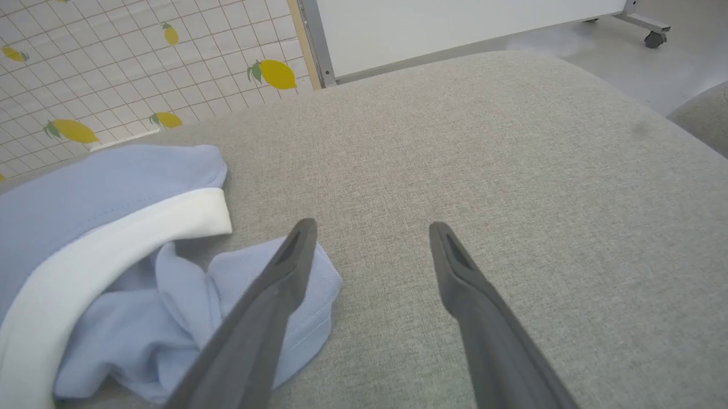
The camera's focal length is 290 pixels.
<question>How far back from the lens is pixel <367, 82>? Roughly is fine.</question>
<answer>332 mm.</answer>
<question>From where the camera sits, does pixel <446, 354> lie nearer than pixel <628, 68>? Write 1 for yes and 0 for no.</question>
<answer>1</answer>
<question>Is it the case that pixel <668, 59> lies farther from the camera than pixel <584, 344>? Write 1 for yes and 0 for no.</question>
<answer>1</answer>
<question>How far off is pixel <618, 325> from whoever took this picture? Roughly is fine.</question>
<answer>135 mm.</answer>
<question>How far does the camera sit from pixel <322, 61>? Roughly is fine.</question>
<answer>913 mm.</answer>
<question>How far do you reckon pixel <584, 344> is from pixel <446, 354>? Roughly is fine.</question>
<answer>65 mm.</answer>
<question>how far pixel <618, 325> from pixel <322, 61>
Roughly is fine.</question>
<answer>970 mm.</answer>
